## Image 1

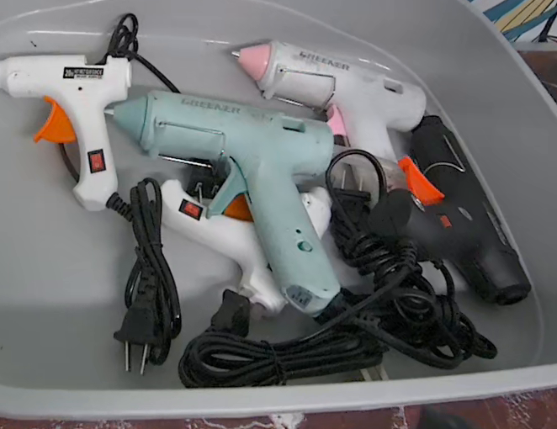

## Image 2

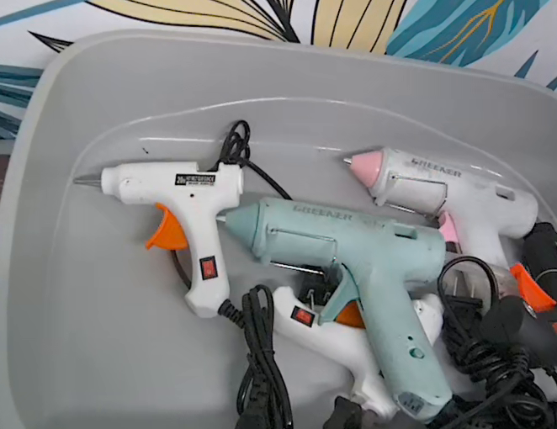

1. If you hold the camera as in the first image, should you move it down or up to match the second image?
up
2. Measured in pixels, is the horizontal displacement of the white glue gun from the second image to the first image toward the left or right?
left
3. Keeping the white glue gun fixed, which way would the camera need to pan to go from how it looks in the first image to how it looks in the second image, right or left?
left
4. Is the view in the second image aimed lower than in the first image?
no
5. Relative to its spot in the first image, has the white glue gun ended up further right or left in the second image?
right
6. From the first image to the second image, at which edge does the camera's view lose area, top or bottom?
bottom
